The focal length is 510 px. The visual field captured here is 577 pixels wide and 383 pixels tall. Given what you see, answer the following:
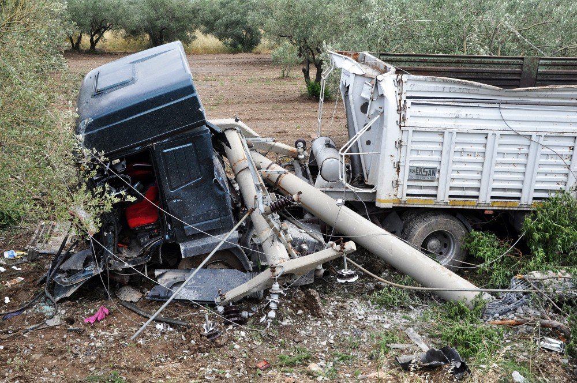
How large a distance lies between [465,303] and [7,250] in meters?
6.27

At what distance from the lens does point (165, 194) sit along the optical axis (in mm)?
5906

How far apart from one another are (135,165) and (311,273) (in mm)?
2531

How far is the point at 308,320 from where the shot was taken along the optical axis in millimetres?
5871

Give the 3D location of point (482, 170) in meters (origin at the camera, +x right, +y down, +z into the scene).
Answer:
(2.59, -0.28, 6.81)

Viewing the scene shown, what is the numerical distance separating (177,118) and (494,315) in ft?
13.7

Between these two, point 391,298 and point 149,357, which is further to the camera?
point 391,298

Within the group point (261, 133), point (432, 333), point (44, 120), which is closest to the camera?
point (44, 120)

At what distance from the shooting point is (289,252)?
5.76 meters

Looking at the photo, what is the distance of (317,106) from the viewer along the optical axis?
666 inches

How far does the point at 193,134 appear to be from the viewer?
230 inches

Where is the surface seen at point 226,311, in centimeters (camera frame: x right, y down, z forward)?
(-71, 138, 582)

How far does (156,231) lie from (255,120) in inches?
353

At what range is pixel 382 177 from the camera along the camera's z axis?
6777 mm

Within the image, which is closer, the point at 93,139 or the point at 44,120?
the point at 44,120

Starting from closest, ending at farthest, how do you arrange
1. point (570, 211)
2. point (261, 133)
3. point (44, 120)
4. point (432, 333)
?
1. point (44, 120)
2. point (432, 333)
3. point (570, 211)
4. point (261, 133)

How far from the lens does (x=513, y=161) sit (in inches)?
268

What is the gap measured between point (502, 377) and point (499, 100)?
3701 millimetres

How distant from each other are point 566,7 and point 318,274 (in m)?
8.40

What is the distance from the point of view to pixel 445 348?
194 inches

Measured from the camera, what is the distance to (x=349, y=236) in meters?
6.58

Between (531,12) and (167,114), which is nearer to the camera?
(167,114)

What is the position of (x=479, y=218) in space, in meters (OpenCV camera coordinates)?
(2.77, 0.40, 7.41)
